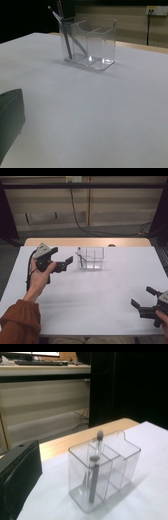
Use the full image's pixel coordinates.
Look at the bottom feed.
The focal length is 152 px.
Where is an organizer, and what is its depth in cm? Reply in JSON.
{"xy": [104, 469], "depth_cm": 22.3}
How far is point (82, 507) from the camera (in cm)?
25.3
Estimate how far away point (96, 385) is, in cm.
132.0
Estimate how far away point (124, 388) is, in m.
1.321
